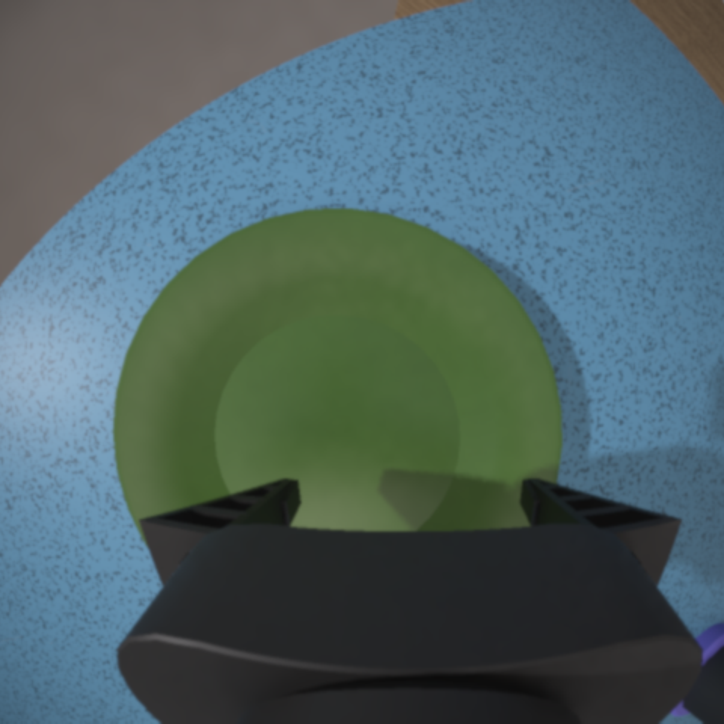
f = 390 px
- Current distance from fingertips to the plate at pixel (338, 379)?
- 2.4 in
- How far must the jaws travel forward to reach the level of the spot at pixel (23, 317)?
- 0.9 in
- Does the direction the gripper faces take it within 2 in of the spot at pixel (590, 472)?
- no
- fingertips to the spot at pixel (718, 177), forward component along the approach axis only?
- 5.4 in
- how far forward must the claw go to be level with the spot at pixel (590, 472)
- 2.2 in
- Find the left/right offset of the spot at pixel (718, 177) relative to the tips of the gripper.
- right by 10.1 in
